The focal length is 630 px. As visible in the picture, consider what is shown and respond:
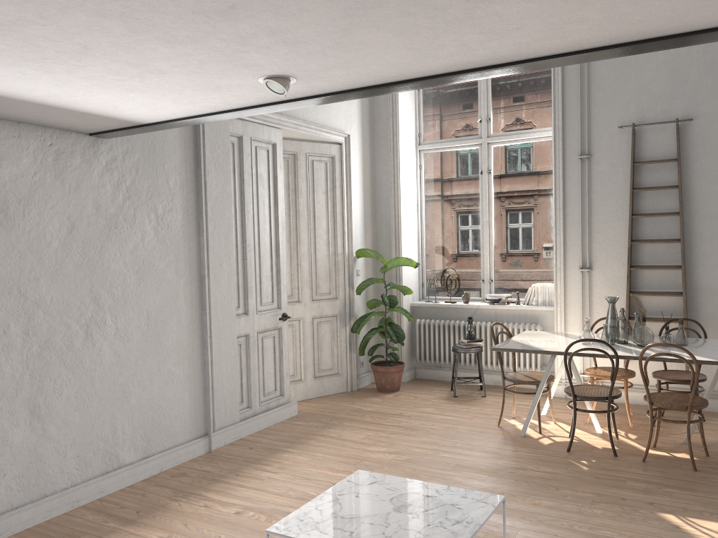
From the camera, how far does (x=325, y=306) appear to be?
694 centimetres

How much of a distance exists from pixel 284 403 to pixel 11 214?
318cm

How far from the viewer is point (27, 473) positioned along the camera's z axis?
12.6 feet

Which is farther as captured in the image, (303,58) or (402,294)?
(402,294)

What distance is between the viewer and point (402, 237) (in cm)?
753

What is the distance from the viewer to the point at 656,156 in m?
6.10

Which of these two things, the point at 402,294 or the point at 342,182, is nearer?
the point at 342,182

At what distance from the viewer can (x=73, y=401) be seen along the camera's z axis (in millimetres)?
4106

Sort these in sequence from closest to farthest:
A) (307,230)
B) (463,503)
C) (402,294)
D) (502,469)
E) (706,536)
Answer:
1. (463,503)
2. (706,536)
3. (502,469)
4. (307,230)
5. (402,294)

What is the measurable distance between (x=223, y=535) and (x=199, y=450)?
151 centimetres

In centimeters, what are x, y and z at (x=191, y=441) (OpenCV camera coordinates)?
(-134, 138, 499)

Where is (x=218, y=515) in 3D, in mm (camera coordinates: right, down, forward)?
(-877, 1544, 3908)

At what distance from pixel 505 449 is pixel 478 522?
228cm

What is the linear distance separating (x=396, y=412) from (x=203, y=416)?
6.48ft

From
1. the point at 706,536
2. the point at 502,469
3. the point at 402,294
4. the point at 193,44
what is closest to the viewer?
the point at 193,44

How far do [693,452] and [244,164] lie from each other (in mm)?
4380

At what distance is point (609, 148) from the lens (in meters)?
6.31

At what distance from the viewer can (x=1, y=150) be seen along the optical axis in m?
3.70

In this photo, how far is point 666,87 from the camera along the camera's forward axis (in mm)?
6033

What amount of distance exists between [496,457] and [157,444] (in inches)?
102

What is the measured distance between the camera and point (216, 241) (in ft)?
17.3

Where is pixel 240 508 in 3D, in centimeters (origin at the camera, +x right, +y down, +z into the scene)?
(-76, 154, 400)

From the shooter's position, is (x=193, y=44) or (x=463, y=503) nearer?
(x=193, y=44)
